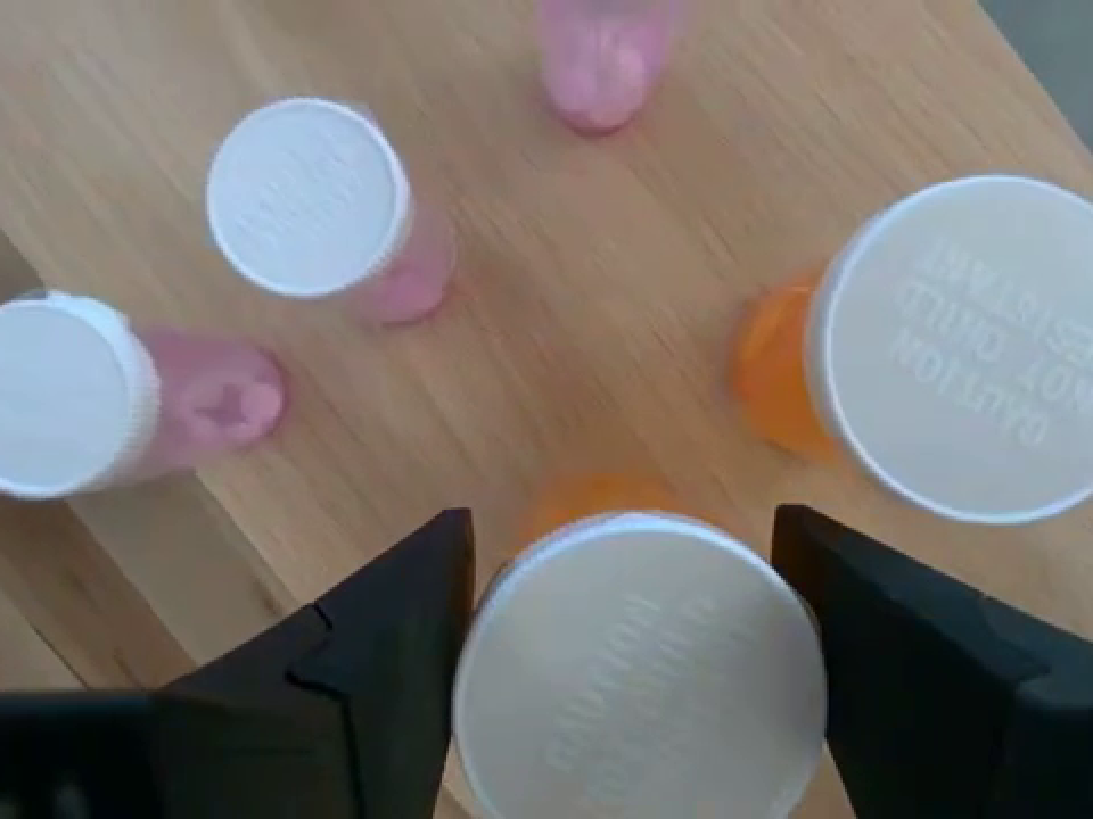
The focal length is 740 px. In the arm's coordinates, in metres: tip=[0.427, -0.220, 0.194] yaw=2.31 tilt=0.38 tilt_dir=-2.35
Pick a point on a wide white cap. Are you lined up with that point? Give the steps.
Wide white cap: at (638, 665)
Going straight down, the gripper lands at: (637, 536)
Error right in the picture ≈ -0.002 m
Error up in the picture ≈ -0.009 m
Picture right, in the arm's axes = (cos(yaw), sin(yaw)) = (cos(2.31), sin(2.31)) = (-0.674, 0.739)
Picture up, in the arm's axes = (-sin(yaw), cos(yaw)) = (-0.739, -0.674)
Move = error right * picture right + error up * picture up = -0.002 * (-0.674, 0.739) + (-0.009) * (-0.739, -0.674) = (0.008, 0.005) m
New position = tip + move = (0.427, -0.220) + (0.008, 0.005) = (0.435, -0.215) m
Length of the move = sqrt(0.008^2 + 0.005^2) = 0.009 m
Lined up (within 0.02 m)? 0.009 < 0.02, so yes
